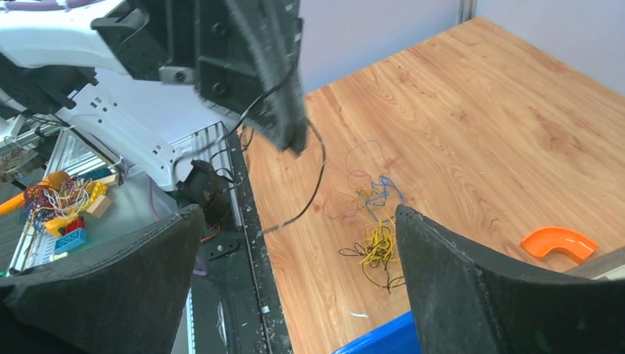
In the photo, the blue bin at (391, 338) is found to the right of the gripper.
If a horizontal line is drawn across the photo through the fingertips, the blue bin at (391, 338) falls below it.
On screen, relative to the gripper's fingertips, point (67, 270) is lower.
